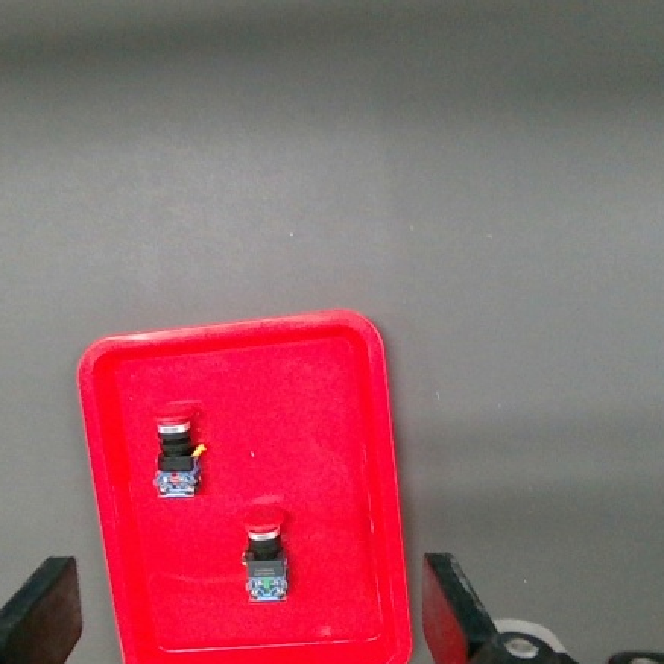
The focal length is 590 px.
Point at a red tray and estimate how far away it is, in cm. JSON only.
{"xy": [287, 394], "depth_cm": 52.4}
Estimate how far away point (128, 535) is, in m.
0.54
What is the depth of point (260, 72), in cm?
49.3
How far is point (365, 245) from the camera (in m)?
0.50
